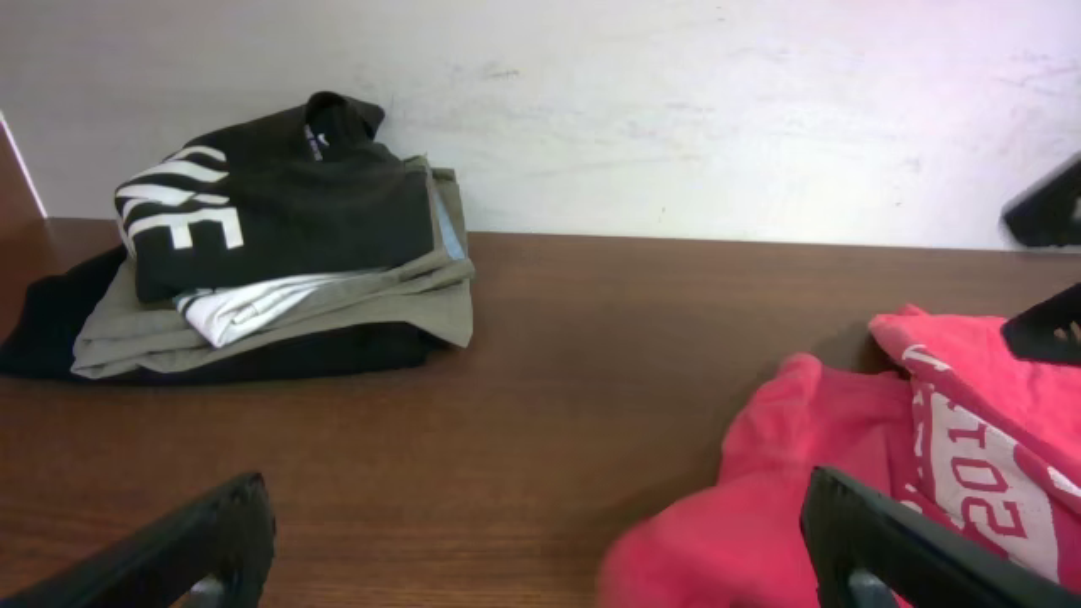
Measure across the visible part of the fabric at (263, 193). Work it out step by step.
True size ~ 22.9 cm
Edge pixels: (119, 214), (423, 170)
Size in pixels = sqrt((423 - 119)**2 + (214 - 170)**2) = 307 px
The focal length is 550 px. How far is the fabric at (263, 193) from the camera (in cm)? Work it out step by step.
Distance from the camera = focal length * true size / size in pixels = 550 * 22.9 / 307 = 41.0 cm
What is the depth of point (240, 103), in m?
0.561
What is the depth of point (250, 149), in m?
0.502
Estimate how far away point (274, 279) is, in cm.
38.8
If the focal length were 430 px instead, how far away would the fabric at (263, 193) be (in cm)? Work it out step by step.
Distance from the camera = focal length * true size / size in pixels = 430 * 22.9 / 307 = 32.1 cm
